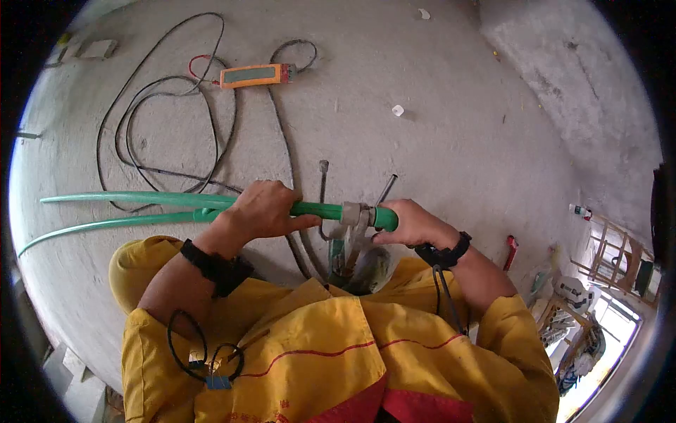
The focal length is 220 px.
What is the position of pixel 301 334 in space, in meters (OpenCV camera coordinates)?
(-0.040, 0.127, 0.210)

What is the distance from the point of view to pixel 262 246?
0.579 m

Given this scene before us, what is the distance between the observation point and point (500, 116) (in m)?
0.596

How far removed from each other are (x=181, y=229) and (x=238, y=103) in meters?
0.388

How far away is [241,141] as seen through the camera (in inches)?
19.47

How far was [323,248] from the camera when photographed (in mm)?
606

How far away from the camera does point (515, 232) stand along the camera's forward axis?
724mm

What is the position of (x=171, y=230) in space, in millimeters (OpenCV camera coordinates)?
(-492, 35, 502)

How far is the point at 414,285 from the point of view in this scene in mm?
431

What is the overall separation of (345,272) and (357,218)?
154mm

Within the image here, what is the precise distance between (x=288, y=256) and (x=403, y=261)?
0.315 meters

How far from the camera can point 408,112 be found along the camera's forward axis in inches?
21.52

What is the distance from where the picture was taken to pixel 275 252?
0.583 metres

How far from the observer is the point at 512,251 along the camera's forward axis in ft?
2.448

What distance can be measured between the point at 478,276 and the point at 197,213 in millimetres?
640

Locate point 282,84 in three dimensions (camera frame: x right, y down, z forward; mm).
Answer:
(-142, -346, 470)
